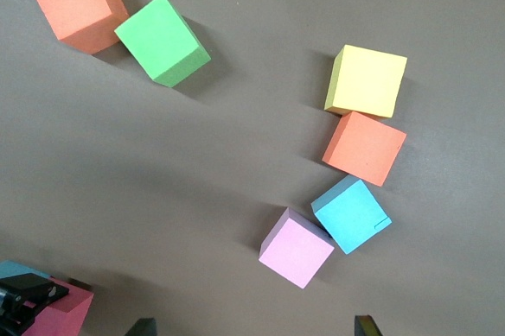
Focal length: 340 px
**If the pink block located at (56, 327) were turned to face toward the orange cube located at (364, 147), which way would it face in the image, left or right?**
right

**Using only one horizontal arrow key, which one, right or left, walks a crosshair from the pink block located at (56, 327) onto the yellow cube located at (366, 78)?**
right

**If I slice the image with a vertical cut through the gripper, which piece, right or left, would contain the yellow cube located at (366, 78)?**
right

**Suppose the picture is shown in a mirror. Does the light blue cube located at (347, 211) then appear on the right?**
no

**Would a small move of the gripper to the camera's left take it farther from the light blue cube located at (347, 211)?**
yes

